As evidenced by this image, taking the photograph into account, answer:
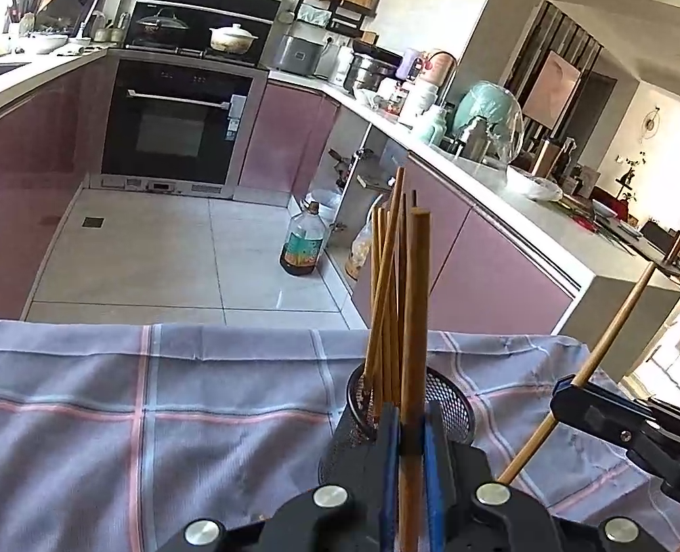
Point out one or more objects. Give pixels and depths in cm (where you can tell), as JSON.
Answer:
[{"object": "black mesh holder", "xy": [454, 406]}, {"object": "wooden chopstick", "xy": [414, 345]}, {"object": "grey-blue checked cloth", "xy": [66, 446], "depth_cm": 23.2}]

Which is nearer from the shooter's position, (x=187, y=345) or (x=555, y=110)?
(x=187, y=345)

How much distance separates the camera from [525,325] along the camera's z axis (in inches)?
34.33

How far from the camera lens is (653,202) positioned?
402.2 centimetres

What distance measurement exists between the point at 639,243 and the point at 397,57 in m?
1.622

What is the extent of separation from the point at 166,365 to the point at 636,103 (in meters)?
4.984

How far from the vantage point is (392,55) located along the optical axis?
1.911m

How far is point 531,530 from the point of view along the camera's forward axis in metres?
0.059

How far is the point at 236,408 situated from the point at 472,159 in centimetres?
132.0

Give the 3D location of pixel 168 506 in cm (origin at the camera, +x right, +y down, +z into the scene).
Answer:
(-12.0, 14.7, 22.9)

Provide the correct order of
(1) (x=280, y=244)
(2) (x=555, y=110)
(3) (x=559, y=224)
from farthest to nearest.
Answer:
(2) (x=555, y=110)
(1) (x=280, y=244)
(3) (x=559, y=224)

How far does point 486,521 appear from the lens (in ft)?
0.221

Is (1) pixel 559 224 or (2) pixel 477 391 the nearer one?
(2) pixel 477 391

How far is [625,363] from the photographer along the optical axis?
103.8 cm

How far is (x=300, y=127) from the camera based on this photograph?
7.356 ft

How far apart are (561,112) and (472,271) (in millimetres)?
3205

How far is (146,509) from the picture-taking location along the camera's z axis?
0.220 metres

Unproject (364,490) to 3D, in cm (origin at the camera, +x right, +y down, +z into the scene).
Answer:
(0.4, 4.6, 8.1)
